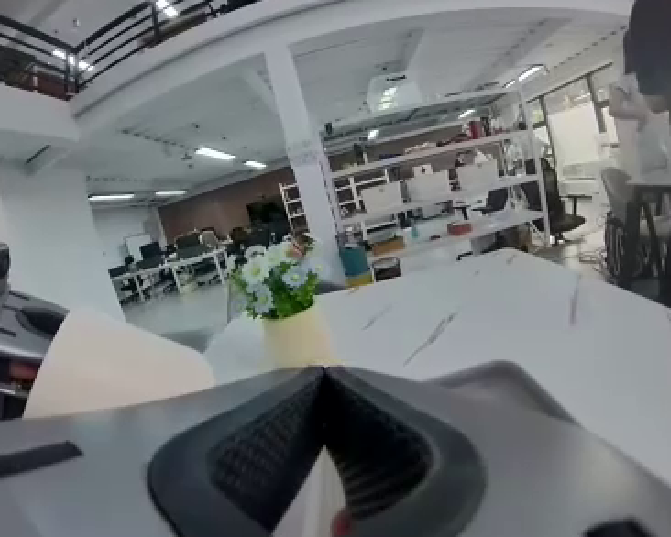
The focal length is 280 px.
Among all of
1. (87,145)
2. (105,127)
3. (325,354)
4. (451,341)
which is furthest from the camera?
(87,145)

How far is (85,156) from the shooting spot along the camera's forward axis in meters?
3.105

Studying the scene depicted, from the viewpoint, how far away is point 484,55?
10.496 feet

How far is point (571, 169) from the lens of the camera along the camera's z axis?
4802mm

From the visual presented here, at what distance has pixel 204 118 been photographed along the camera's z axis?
3371mm

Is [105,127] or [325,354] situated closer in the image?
[325,354]

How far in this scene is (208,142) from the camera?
4269 millimetres

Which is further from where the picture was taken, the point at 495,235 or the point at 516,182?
the point at 495,235

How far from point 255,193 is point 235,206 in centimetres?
53.6

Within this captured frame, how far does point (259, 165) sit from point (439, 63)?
3762 millimetres

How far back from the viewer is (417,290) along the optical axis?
1.835 feet

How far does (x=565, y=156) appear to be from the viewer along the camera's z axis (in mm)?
4849

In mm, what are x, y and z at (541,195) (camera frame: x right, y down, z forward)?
(1944, -640, 2214)

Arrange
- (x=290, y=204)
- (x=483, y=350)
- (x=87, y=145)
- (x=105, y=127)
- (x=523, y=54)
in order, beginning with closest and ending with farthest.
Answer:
(x=483, y=350)
(x=105, y=127)
(x=87, y=145)
(x=523, y=54)
(x=290, y=204)

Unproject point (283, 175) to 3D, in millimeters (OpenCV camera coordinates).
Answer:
(-1063, -1898, 5358)

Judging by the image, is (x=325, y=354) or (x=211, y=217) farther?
(x=211, y=217)

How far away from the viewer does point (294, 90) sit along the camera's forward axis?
2011mm

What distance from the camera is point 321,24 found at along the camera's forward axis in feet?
5.946

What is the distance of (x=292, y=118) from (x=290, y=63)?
48.9 cm

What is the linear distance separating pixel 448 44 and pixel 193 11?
312.9 cm

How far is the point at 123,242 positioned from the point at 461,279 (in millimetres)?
6791

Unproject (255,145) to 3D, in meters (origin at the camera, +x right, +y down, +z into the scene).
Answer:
(-1.544, -2.362, 4.894)

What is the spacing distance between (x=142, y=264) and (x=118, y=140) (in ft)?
10.916
